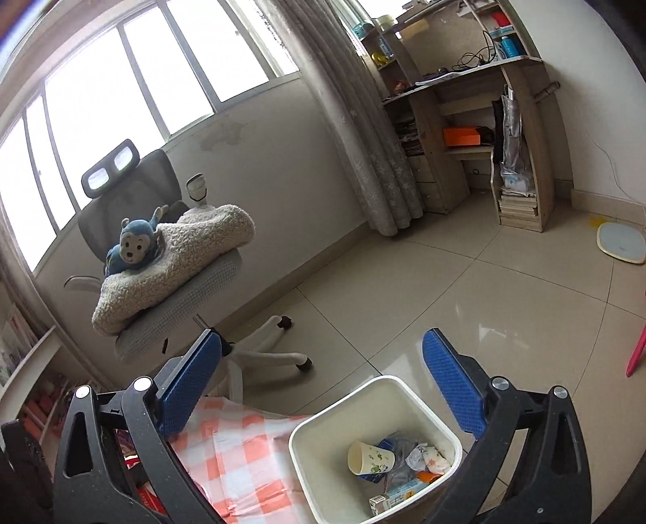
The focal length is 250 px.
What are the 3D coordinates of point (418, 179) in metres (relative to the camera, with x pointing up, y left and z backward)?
(0.484, -0.550, -1.302)

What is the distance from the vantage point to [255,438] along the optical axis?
0.38 m

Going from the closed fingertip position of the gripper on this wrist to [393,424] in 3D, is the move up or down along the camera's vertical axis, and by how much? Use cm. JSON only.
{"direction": "down", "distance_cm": 29.0}

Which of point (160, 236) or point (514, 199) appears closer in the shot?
point (160, 236)

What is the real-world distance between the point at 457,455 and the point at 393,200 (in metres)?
1.20

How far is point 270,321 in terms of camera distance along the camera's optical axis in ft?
3.54

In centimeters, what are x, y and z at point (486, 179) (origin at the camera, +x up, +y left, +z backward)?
(53.3, -103.9, -127.0)

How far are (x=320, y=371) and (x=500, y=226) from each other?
3.392 feet

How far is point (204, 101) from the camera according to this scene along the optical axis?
41.29 inches

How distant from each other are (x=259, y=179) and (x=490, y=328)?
4.102 feet

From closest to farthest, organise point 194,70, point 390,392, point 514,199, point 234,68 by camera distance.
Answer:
point 390,392
point 514,199
point 194,70
point 234,68

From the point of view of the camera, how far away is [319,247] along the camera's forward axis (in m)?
1.48

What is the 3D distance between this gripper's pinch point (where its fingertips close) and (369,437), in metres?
0.44

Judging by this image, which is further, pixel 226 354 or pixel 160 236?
pixel 226 354

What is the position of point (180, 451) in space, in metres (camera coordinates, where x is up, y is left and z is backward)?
(-0.454, 0.344, -0.394)

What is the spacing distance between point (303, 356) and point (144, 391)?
81.6 centimetres

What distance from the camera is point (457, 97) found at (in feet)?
3.25

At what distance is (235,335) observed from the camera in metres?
1.30

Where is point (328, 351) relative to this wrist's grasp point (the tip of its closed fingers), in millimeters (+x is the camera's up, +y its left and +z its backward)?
(-292, -20, -764)

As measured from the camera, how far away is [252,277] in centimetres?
136.8

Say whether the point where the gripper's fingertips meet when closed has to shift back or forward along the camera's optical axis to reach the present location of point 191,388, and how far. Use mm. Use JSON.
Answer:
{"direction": "back", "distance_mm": 51}

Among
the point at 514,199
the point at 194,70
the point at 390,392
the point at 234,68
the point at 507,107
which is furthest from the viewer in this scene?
the point at 234,68

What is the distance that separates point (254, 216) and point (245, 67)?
92.2 cm

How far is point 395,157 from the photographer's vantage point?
1.20m

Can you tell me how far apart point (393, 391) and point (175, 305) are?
51.8 cm

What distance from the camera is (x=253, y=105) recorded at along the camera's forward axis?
1.14 m

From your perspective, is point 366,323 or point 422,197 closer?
point 366,323
